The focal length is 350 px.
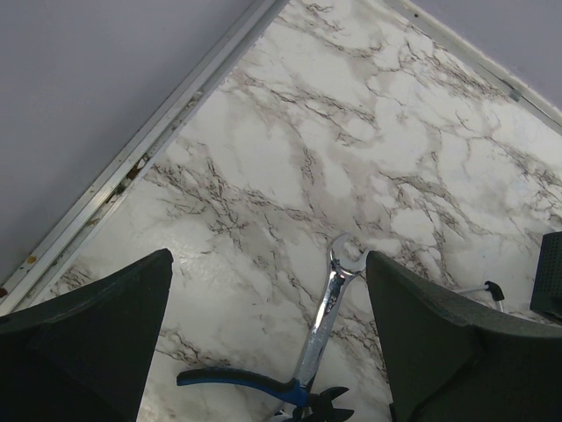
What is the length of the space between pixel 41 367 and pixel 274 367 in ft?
0.889

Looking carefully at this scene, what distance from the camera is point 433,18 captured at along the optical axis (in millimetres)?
470

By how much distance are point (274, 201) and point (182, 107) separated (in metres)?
0.142

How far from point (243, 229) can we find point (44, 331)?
0.877ft

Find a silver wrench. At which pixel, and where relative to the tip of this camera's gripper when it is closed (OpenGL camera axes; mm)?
[328,308], offset (51, -73, -190)

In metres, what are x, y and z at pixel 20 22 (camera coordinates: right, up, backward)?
(-0.152, 0.111, -0.197)

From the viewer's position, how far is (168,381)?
0.953 ft

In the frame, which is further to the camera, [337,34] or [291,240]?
[337,34]

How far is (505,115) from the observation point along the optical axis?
1.505 feet

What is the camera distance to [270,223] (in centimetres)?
34.5

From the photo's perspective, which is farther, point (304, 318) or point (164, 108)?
point (164, 108)

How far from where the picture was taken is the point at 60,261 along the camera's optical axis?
304 millimetres

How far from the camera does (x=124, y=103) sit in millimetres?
320

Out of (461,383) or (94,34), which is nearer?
(461,383)

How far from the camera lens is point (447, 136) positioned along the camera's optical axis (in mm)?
426

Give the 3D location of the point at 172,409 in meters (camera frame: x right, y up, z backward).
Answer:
(-0.094, -0.163, -0.286)

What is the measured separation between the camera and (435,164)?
16.22 inches

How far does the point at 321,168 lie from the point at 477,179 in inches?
8.02
